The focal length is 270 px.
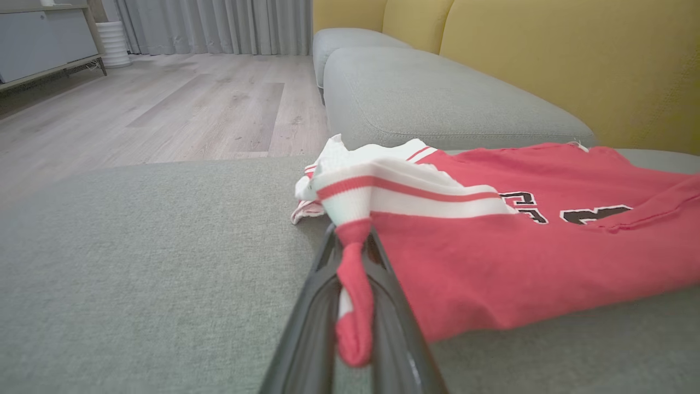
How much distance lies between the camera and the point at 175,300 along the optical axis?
15.4cm

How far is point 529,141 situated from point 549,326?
50.4 cm

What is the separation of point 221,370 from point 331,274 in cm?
9.5

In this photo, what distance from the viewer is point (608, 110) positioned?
0.591m

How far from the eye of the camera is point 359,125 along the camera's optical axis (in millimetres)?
574

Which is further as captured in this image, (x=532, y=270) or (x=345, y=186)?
(x=532, y=270)

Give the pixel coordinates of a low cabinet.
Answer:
(44, 38)

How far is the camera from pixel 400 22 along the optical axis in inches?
73.20

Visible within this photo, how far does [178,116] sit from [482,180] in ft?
5.282

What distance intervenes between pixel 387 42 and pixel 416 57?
2.108 feet

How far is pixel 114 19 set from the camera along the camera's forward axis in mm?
2389

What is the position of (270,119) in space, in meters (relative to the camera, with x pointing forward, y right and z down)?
(1.414, -0.420, -0.474)

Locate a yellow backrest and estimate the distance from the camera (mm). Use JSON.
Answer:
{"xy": [574, 59], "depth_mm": 668}

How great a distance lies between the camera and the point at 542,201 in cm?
23.3

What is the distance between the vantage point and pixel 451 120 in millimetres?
527

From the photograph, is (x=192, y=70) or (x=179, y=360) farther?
(x=192, y=70)

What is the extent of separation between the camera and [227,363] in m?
0.128

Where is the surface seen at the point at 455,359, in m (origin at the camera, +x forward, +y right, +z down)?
(0.133, 0.054, 0.076)
